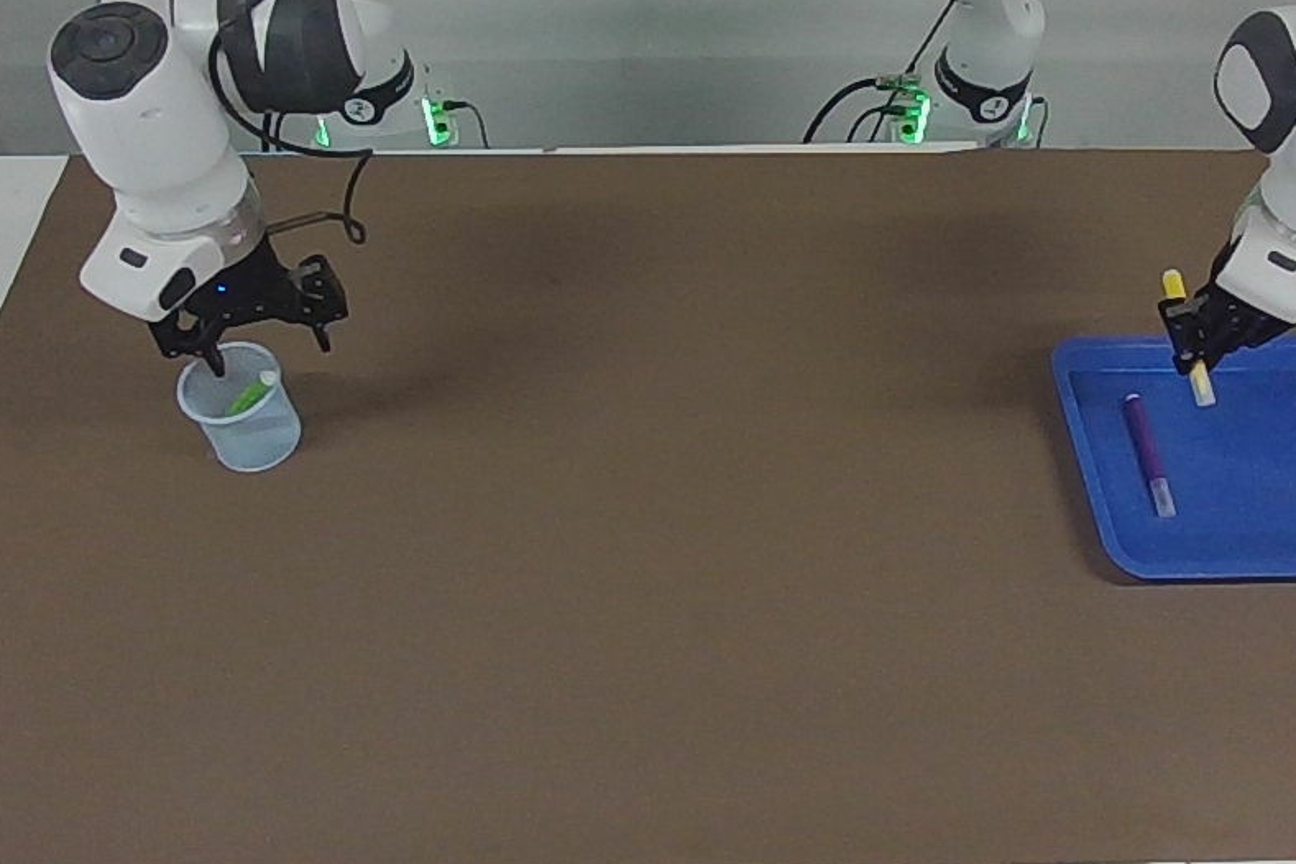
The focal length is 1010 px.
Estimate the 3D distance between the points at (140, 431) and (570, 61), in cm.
114.1
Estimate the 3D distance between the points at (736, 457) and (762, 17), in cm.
110.0
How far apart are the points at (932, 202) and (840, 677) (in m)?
0.588
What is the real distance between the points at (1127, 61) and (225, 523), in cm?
178.1
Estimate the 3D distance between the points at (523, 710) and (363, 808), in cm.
14.3
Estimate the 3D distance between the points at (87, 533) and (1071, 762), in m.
0.904
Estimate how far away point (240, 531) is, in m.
0.944
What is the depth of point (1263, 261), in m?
0.744
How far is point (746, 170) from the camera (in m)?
1.235
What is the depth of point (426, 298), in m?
1.109
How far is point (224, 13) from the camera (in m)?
0.675
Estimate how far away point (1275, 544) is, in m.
0.952
